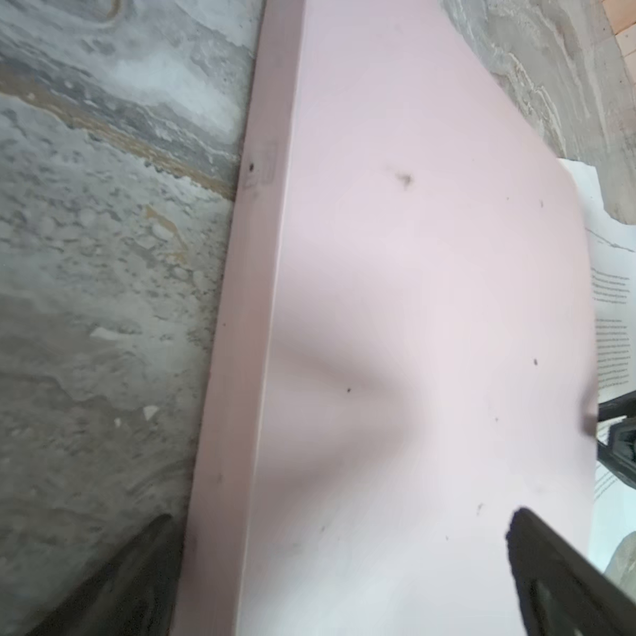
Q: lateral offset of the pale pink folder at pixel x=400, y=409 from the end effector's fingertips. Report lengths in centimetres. 2.0 cm right
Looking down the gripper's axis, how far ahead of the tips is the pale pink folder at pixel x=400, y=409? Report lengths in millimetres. about 33 mm
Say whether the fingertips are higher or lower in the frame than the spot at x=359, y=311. lower
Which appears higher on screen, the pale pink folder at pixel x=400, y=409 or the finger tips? the pale pink folder at pixel x=400, y=409
